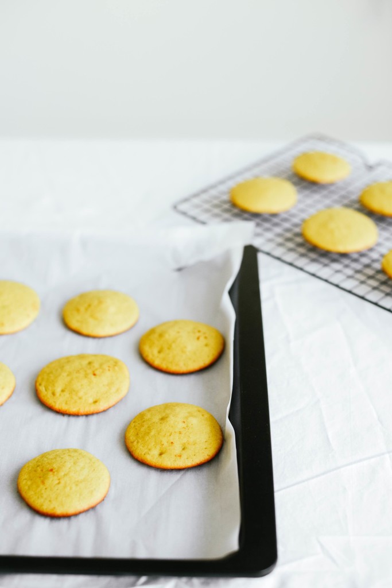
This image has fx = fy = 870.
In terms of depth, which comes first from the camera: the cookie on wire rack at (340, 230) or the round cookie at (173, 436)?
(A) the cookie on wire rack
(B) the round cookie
(B) the round cookie
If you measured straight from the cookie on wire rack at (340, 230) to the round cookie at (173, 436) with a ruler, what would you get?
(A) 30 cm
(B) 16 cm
(A) 30 cm
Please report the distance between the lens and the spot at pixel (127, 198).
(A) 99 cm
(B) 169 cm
(A) 99 cm
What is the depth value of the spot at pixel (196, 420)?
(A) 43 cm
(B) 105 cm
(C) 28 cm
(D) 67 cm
(D) 67 cm
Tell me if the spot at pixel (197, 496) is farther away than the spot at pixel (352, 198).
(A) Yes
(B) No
(B) No
